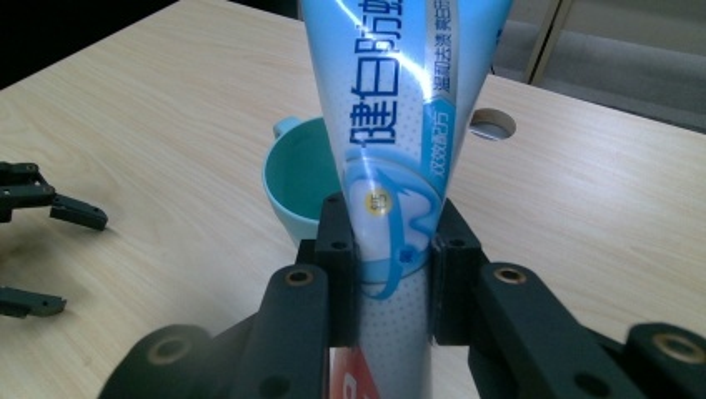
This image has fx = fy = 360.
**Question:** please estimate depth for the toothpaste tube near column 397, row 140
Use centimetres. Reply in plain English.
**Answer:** The toothpaste tube near column 397, row 140 sits about 8.0 cm away.

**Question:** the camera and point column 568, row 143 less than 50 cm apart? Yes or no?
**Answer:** yes

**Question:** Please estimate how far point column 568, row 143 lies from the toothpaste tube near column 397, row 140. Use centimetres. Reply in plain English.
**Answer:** roughly 33.6 cm

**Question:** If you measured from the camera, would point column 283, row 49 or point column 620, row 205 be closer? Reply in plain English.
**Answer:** Looks like point column 620, row 205.

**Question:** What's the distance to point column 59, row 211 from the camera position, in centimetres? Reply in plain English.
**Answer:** Point column 59, row 211 sits about 28.8 cm away.

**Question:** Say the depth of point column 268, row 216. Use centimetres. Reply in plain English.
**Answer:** It's 31.1 cm away.

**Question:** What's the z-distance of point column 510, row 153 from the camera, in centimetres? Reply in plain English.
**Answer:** The depth is 34.3 cm.

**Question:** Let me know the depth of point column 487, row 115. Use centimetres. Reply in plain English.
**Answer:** I'd say 39.0 cm.

